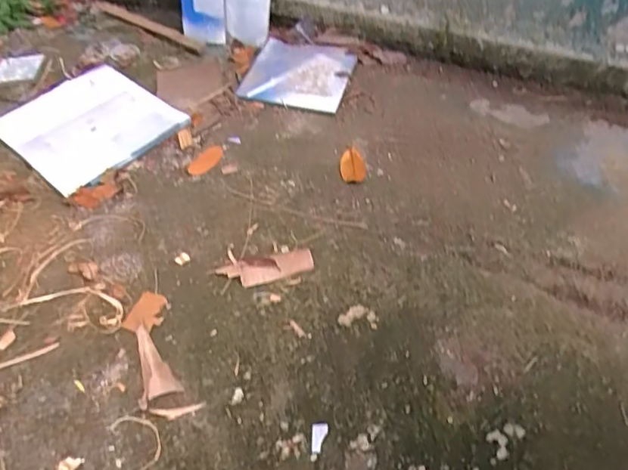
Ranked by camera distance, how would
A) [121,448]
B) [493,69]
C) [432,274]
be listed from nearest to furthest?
[121,448]
[432,274]
[493,69]

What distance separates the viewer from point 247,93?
1675 mm

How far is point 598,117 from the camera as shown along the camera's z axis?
1590 millimetres

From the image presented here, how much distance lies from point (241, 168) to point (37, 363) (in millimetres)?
687

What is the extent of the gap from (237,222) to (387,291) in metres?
0.411

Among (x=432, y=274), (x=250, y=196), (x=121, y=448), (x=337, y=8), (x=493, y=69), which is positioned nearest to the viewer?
(x=121, y=448)

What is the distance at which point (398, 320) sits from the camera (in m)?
1.114

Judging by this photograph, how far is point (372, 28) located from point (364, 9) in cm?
7.9

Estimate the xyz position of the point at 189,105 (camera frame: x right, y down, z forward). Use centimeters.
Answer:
(-38.1, -39.7, 160.6)

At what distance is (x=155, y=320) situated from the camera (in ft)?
3.644

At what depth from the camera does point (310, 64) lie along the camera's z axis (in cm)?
180.8

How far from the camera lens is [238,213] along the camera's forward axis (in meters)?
1.335

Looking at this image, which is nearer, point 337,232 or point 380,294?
point 380,294

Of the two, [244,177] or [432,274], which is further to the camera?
[244,177]

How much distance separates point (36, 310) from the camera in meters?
1.137

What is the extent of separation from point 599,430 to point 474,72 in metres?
1.209

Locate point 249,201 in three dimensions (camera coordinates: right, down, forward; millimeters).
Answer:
(-168, -87, 1361)

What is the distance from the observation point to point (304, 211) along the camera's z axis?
1.334 meters

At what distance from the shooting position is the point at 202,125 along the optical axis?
158.6cm

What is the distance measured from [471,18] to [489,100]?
1.046 feet

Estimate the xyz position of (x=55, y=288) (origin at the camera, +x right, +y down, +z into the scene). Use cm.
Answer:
(-57.3, 11.8, 116.3)

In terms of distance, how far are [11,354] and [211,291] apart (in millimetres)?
420

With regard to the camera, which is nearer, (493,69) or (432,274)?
(432,274)
